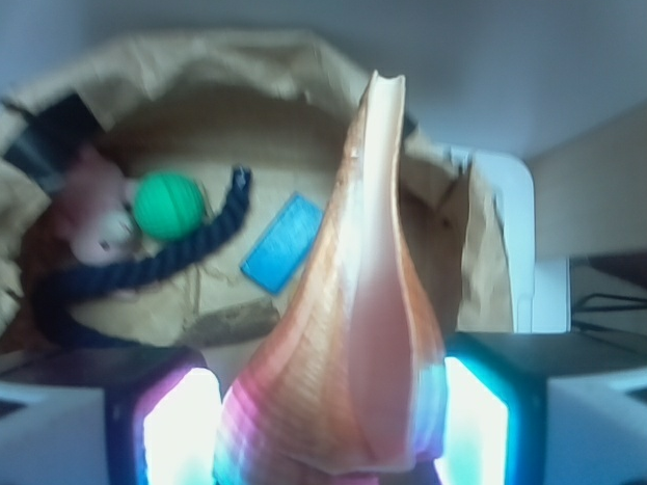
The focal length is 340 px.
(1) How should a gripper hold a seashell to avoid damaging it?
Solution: Gently, around its wide body, without squeezing hard.
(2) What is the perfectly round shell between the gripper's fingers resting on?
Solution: The shell isn't round; it's long and tapers to a point.
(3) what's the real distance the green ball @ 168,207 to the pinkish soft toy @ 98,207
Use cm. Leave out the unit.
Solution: 3.6
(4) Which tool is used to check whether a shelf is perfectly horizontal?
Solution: A spirit level.
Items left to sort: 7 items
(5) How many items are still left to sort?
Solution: There are 7 items left to sort.
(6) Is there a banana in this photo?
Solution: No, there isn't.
